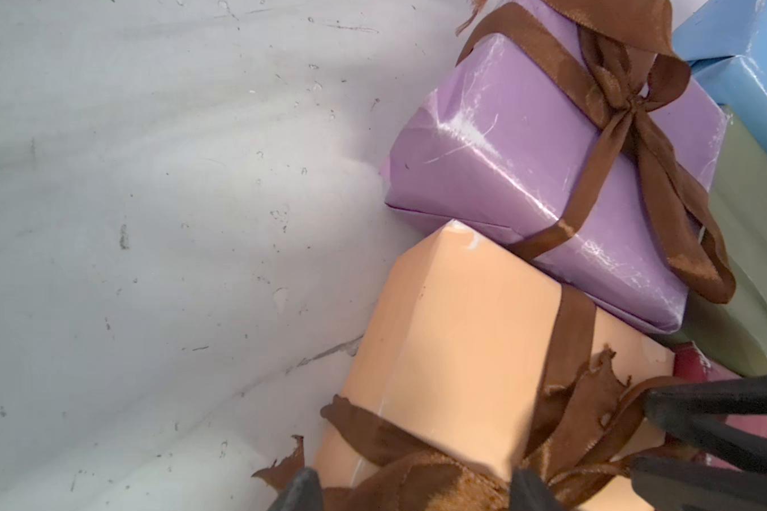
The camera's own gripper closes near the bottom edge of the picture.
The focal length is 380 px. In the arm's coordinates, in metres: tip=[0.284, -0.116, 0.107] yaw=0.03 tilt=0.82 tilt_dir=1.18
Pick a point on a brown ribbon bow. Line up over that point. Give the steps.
Brown ribbon bow: pixel (417, 503)
Where the gripper would land: (397, 474)
Error right in the image ≈ 0.006 m
Error up in the image ≈ -0.008 m
Image right, in the arm's axes = (cos(yaw), sin(yaw)) = (cos(0.03), sin(0.03)) = (1.000, 0.030)
Image up, in the arm's axes = (-sin(yaw), cos(yaw)) = (-0.030, 1.000)
Move = error right × image right + error up × image up = 0.006 × (1.000, 0.030) + (-0.008) × (-0.030, 1.000) = (0.006, -0.008) m
Goal = tip + move = (0.284, -0.116) + (0.006, -0.008) = (0.290, -0.124) m
Length of the move = √(0.006² + (-0.008)²) = 0.010 m
Already lined up (within 0.02 m)? 0.010 < 0.02, so yes
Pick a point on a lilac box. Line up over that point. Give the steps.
Lilac box: pixel (522, 176)
Where the gripper would land: (397, 474)
Error right in the image ≈ 0.044 m
Error up in the image ≈ 0.094 m
Image right, in the arm's axes = (cos(yaw), sin(yaw)) = (cos(0.03), sin(0.03)) = (1.000, 0.030)
Image up, in the arm's axes = (-sin(yaw), cos(yaw)) = (-0.030, 1.000)
Move = error right × image right + error up × image up = 0.044 × (1.000, 0.030) + 0.094 × (-0.030, 1.000) = (0.041, 0.095) m
Goal = tip + move = (0.284, -0.116) + (0.041, 0.095) = (0.325, -0.021) m
Length of the move = √(0.041² + 0.095²) = 0.103 m
Already lined up (within 0.02 m)? 0.103 ≥ 0.02, so no
